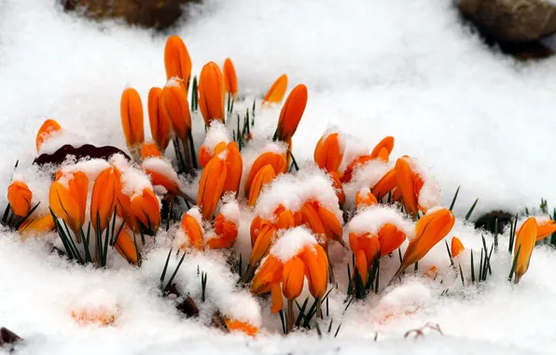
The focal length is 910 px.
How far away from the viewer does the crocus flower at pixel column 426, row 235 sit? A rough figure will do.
48 centimeters
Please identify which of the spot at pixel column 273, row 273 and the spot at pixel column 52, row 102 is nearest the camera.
the spot at pixel column 273, row 273
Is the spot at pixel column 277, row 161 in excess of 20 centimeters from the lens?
yep
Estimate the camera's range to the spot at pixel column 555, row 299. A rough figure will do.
50 centimeters
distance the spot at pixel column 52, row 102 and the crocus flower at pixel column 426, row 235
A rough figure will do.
30 centimeters
